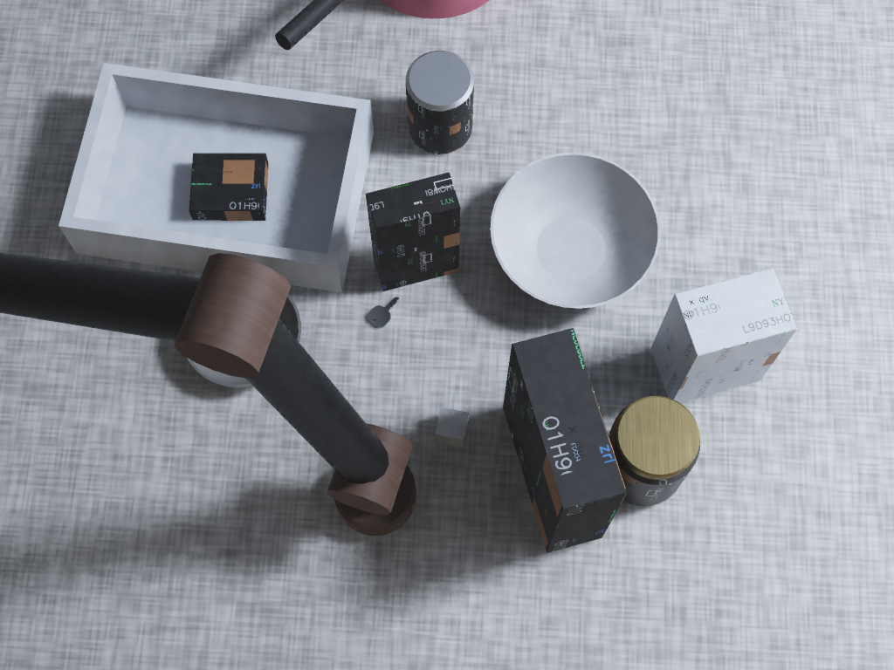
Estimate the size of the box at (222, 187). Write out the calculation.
Physical size ≈ 8.4 cm
Edges: (190, 187), (266, 187)
Apparent size = 266 - 190 = 76 px
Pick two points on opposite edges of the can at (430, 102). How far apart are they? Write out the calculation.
Physical size ≈ 7.1 cm
Edges: (407, 102), (472, 102)
Apparent size = 472 - 407 = 65 px
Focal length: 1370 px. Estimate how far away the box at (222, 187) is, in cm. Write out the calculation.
Distance = focal length · physical size / apparent size = 1370 · 8.4 / 76 = 151.4 cm
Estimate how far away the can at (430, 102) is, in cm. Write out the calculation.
Distance = focal length · physical size / apparent size = 1370 · 7.1 / 65 = 149.6 cm
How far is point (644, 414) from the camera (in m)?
1.34
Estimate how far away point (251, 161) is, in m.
1.53
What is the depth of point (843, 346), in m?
1.49
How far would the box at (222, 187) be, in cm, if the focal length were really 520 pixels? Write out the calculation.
Distance = focal length · physical size / apparent size = 520 · 8.4 / 76 = 57.5 cm
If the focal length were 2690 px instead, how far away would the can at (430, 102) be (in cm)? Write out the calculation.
Distance = focal length · physical size / apparent size = 2690 · 7.1 / 65 = 293.8 cm
